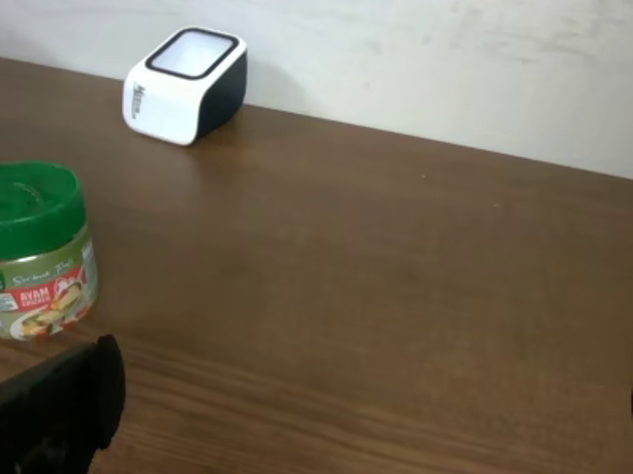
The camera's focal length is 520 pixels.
teleop check: sideways distance from claw to the green can located at (11, 205), in centimetres? Roughly is fine. Answer in a sentence. Laterally, the green can located at (11, 205) lies away from the gripper tips by 19 cm left.
How far in front of the end effector tip, along its axis, is the green can located at (11, 205), in centimetres? Roughly is fine. Answer in a sentence. Depth-wise, along the approach, the green can located at (11, 205) lies in front of the fingers by 17 cm.
